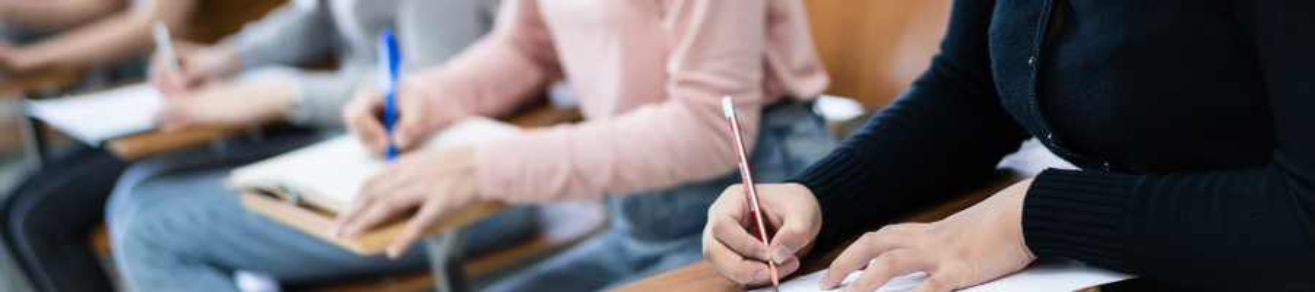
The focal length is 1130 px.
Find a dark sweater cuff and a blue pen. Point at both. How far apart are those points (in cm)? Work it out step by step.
Dark sweater cuff: pixel (1077, 216), depth ≈ 73.4 cm
Blue pen: pixel (389, 82), depth ≈ 126.1 cm
Gap across the image ≈ 58.4 cm
Depth gap = 126.1 - 73.4 = 52.7 cm
Total distance = √(gap across the image² + depth gap²) = √(58.4² + 52.7²) = 78.7 cm
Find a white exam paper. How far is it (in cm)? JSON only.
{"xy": [123, 107], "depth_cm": 172.3}
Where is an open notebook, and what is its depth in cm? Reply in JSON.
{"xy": [345, 164], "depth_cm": 116.0}
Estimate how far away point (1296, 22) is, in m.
0.641
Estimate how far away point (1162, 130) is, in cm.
74.7
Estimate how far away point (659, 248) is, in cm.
116.8
